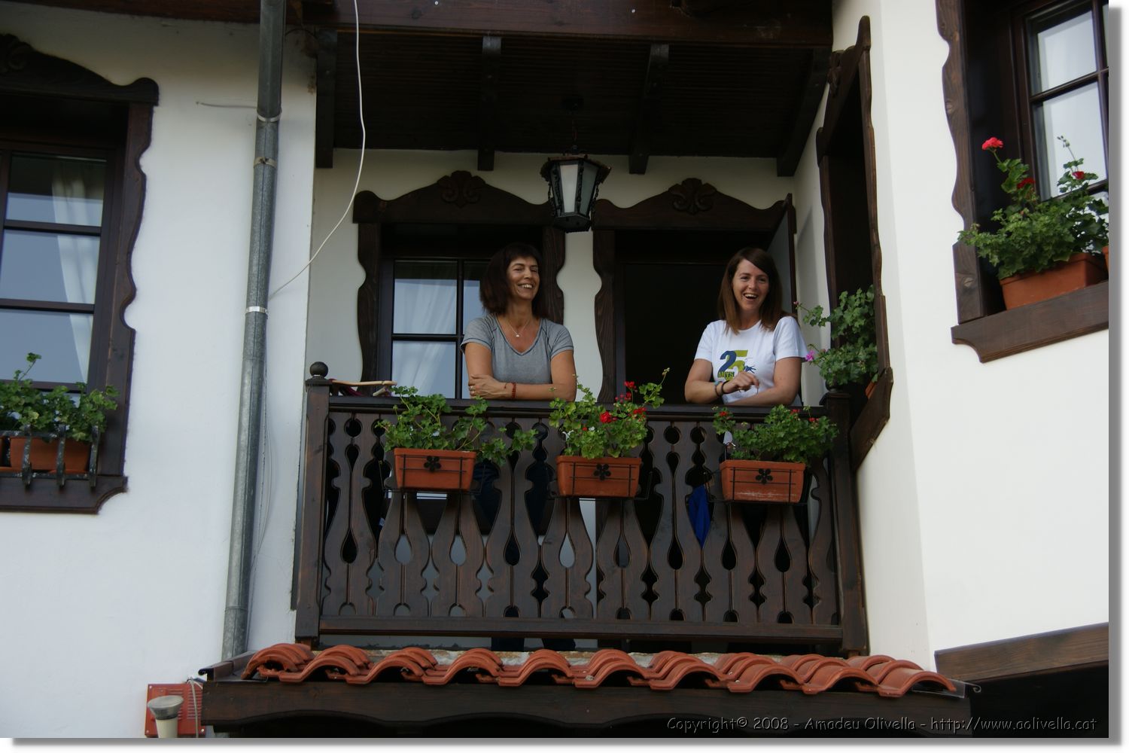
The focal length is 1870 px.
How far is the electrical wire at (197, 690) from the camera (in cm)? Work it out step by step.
Opposite edges: (193, 677), (202, 737)
Real size ≈ 19.9 cm
Size in the image = √((202 - 193)² + (737 - 677)²) = 61 px
Distance from the camera = focal length × real size / size in the image = 1870 × 19.9 / 61 = 610.0 cm
